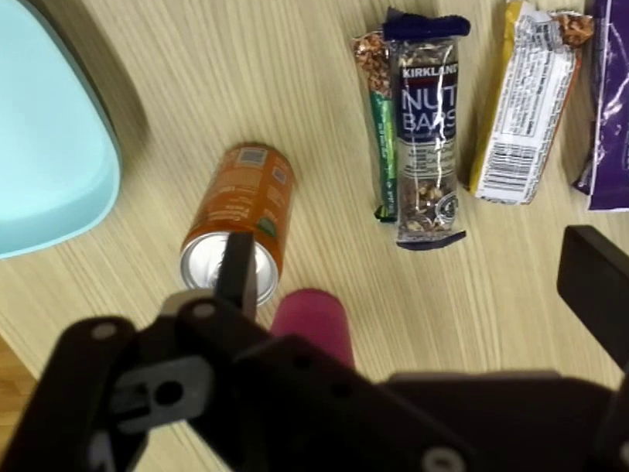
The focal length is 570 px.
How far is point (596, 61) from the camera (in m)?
0.326
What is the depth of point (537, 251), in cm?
40.2
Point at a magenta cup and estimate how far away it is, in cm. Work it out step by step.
Pixel: (316, 326)
Edge pixels: (278, 304), (350, 334)
Apparent size = √((350 − 278)² + (334 − 304)²) = 78 px
True size ≈ 5.8 cm
Depth = focal length × true size ÷ apparent size = 570 × 5.8 ÷ 78 = 42.4 cm
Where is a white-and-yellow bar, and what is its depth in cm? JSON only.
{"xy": [525, 109], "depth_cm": 33.2}
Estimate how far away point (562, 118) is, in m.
0.352
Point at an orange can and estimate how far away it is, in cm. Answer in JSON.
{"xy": [247, 194], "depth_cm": 32.2}
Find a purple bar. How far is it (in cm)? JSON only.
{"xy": [626, 93], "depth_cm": 32.1}
